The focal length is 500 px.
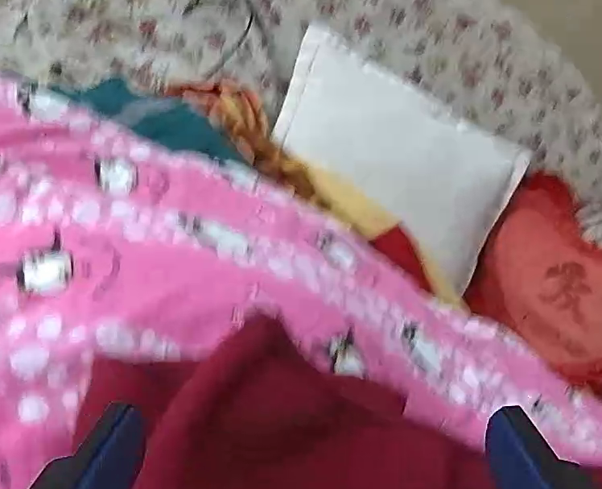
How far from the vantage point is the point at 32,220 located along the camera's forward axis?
0.28 m

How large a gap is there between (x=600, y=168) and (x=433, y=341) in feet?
2.31

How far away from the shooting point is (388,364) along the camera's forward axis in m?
0.33

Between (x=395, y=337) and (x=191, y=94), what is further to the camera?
(x=191, y=94)

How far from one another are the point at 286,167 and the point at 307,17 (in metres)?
0.26

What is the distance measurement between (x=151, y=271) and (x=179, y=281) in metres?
0.02

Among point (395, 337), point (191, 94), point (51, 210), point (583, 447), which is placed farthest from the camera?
point (191, 94)

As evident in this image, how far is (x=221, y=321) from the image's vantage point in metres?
0.26

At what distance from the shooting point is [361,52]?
712 millimetres

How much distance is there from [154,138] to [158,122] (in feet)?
0.08

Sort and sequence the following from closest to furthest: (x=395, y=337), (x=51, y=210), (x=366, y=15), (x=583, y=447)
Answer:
(x=51, y=210), (x=395, y=337), (x=583, y=447), (x=366, y=15)

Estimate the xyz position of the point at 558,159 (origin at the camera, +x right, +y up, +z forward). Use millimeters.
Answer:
(474, 167, 826)

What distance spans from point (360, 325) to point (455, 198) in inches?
16.74

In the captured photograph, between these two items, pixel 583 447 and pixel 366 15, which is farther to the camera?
pixel 366 15

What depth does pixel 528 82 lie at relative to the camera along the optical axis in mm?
771

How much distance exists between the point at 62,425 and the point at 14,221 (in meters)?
0.15

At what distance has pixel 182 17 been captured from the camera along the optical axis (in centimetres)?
64.6

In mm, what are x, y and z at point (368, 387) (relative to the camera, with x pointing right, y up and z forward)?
(38, -79, 268)

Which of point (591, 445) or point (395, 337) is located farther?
point (591, 445)

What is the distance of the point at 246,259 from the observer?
30.7cm

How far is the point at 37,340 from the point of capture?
202 mm

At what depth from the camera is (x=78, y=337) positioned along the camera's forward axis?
212mm

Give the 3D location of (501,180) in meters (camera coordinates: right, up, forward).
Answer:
(0.319, 0.106, 0.746)
